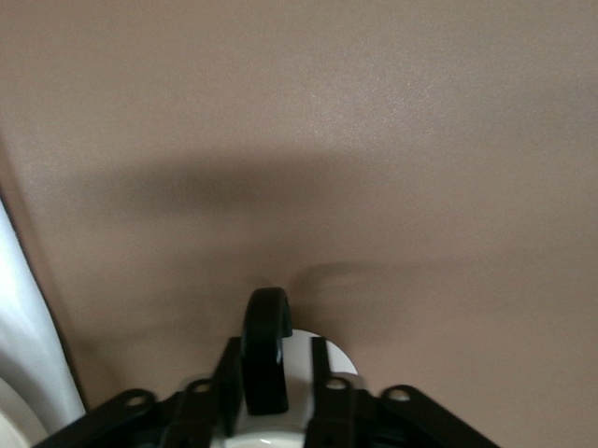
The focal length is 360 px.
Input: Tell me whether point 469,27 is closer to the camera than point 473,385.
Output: Yes
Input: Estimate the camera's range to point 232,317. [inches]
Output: 8.3in
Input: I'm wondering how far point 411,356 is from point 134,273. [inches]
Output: 6.7in
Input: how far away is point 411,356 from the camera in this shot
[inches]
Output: 8.4in
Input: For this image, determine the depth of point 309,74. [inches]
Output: 7.2in
